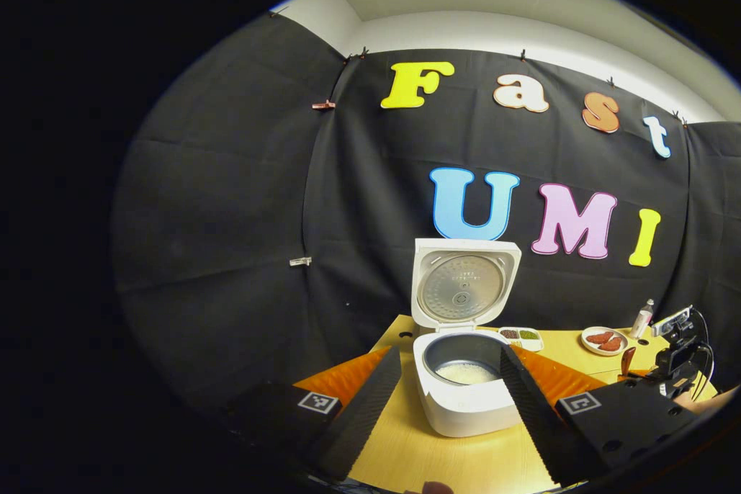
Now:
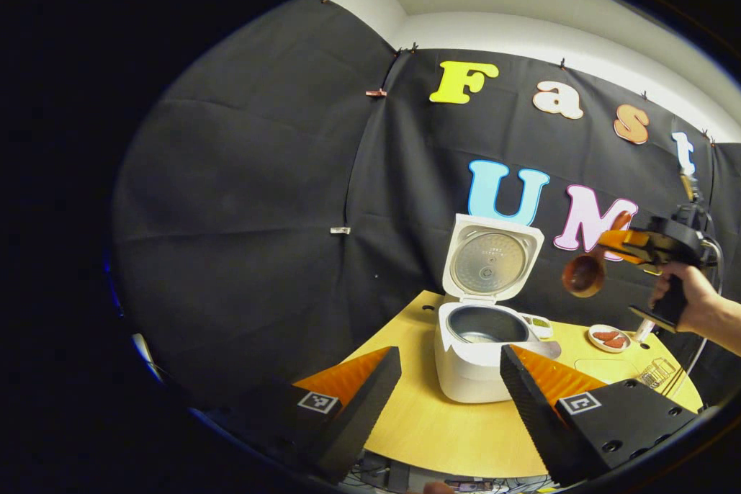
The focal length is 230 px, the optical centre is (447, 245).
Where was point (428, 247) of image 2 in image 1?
[397, 268]
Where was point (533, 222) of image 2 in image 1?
[506, 230]
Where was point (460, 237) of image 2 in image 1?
[424, 266]
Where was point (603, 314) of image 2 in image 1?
[594, 314]
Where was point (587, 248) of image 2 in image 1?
[568, 250]
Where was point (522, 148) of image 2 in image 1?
[486, 150]
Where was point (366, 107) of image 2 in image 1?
[313, 122]
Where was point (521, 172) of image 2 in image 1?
[488, 176]
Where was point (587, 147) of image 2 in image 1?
[557, 142]
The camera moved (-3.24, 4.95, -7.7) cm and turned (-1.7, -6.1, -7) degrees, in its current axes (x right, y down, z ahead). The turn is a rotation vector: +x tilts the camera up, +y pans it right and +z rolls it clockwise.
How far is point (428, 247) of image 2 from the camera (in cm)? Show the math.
Same point in image 1: (397, 268)
Lens distortion: small
Corrected for the turn = (397, 268) rotated by (1.7, 6.1, 7) degrees = (420, 256)
Disparity in y = 256 − 247 = 9 px, too small to triangulate
Depth by eye ≈ 98.2 cm
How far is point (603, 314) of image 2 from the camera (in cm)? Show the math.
Same point in image 1: (594, 314)
Lens distortion: too large to triangulate
Depth by eye ≈ 80.8 cm
